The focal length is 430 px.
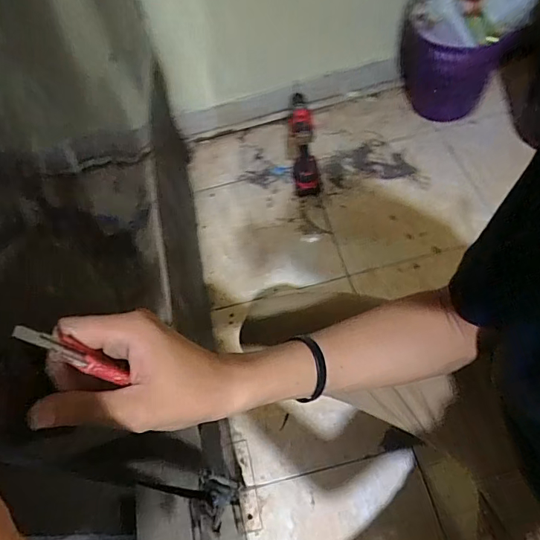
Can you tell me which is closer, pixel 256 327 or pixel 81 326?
pixel 81 326

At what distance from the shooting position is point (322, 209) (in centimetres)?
121.9

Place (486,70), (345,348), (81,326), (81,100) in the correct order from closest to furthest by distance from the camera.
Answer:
(81,326) < (345,348) < (81,100) < (486,70)

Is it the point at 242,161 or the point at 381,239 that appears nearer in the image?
the point at 381,239

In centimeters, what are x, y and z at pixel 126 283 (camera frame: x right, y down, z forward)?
(-42.2, 4.1, 126.0)

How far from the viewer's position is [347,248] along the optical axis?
1.142m

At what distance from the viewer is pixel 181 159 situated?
4.874ft

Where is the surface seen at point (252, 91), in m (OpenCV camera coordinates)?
(-0.056, -0.569, 1.365)

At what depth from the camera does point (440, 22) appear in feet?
3.878

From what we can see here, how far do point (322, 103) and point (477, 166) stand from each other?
569 millimetres

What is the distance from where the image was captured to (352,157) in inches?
52.58

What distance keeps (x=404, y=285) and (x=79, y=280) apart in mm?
864

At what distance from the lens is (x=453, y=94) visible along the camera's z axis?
50.17 inches

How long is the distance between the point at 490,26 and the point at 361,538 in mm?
1247

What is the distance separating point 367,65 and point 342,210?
0.654 m

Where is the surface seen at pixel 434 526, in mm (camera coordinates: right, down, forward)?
(301, 470, 784)

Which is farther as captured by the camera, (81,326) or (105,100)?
(105,100)

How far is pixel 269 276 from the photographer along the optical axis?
1108 mm

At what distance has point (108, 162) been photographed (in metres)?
1.457

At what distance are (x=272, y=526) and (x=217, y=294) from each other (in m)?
0.533

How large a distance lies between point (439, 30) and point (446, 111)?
9.31 inches

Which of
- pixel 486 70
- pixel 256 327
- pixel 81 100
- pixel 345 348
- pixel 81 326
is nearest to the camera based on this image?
pixel 81 326

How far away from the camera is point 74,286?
1.178 m
